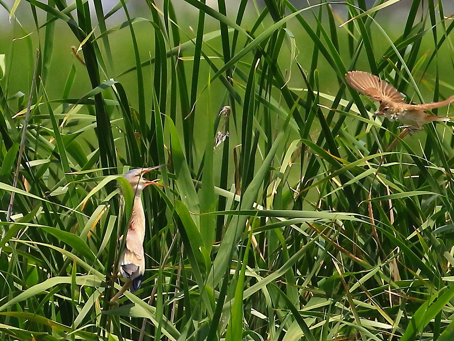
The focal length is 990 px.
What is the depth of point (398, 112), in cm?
189.3
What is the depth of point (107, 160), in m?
2.147
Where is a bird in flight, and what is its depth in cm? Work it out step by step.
Position in the image: (395, 101)
Opposite edges: (346, 77), (446, 120)
Apparent size = √((446 - 346)² + (120 - 77)²) = 109 px
Actual size ≈ 21.1 cm
Distance = focal length · actual size / apparent size = 990 · 21.1 / 109 = 191.6 cm
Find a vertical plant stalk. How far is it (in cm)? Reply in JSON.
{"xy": [155, 285], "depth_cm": 187.4}
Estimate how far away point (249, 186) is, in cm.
179.4
